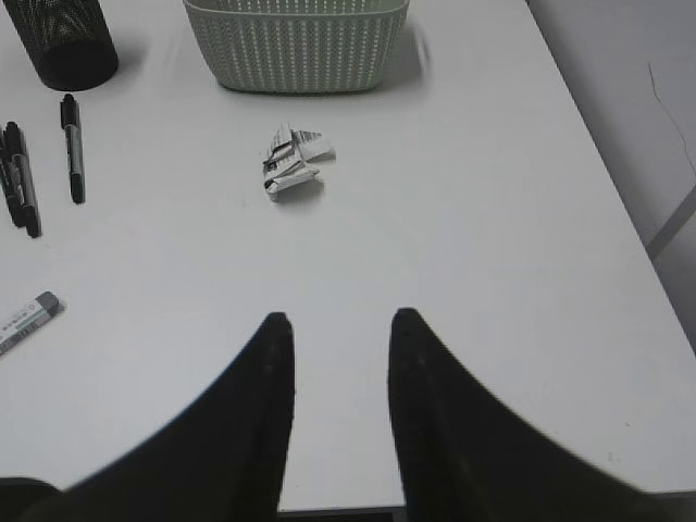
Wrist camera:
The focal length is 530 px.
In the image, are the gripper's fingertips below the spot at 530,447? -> no
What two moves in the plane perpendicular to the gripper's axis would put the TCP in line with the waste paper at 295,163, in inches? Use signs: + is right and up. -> -1, -2
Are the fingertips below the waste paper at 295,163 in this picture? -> yes
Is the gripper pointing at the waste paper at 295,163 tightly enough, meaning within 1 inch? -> no
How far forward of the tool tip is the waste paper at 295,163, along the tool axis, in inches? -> 13
